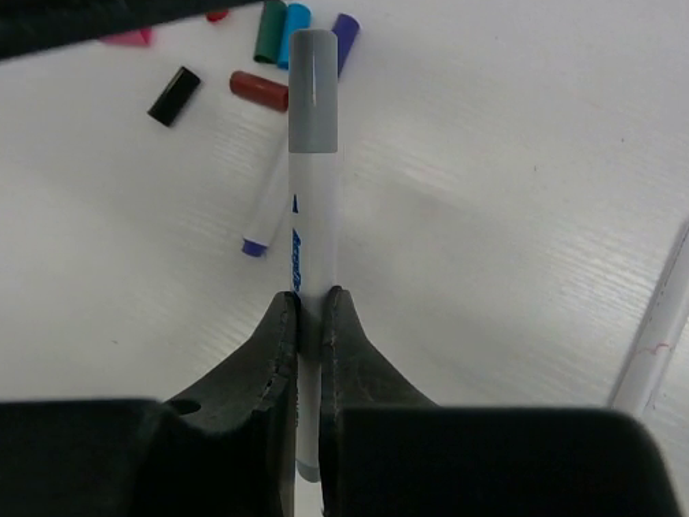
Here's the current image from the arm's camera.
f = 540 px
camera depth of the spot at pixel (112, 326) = 27 cm.
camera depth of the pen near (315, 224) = 14 cm.
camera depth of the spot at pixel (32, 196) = 28 cm.
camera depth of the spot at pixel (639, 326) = 23 cm.
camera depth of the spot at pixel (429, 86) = 25 cm.
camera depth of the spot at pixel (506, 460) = 3 cm.
